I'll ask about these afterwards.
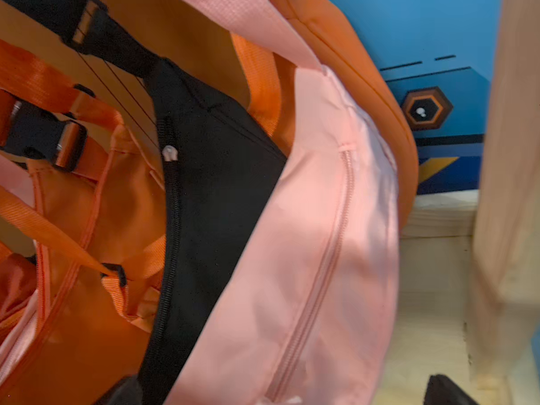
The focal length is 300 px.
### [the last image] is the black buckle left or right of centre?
left

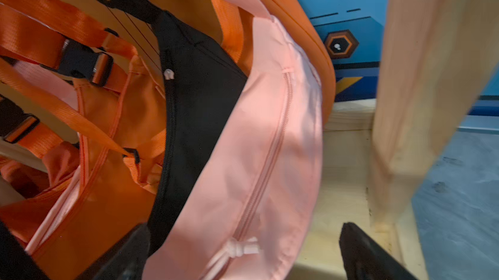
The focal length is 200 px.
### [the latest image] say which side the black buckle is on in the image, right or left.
left

